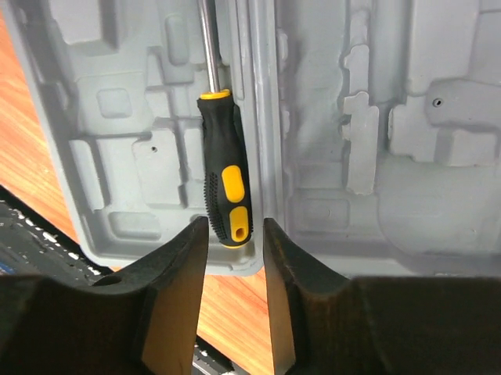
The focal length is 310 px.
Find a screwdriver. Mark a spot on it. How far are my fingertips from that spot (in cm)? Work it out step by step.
Where the fingertips would meet: pixel (235, 225), depth ≈ 14.9 cm
Screwdriver: pixel (227, 191), depth ≈ 15.1 cm
Ahead = object depth - fingertip depth = 15.1 - 14.9 = 0.2 cm
Right of the fingertips ≈ -0.4 cm
Down from the fingertips ≈ -1.6 cm
Straight-line distance = √(ahead² + right² + down²) = √(0.2² + (-0.4)² + (-1.6)²) = 1.7 cm
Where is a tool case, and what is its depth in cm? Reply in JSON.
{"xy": [368, 99], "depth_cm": 13.2}
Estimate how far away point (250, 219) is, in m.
0.16
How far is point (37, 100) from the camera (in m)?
0.16
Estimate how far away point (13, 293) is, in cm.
3.2
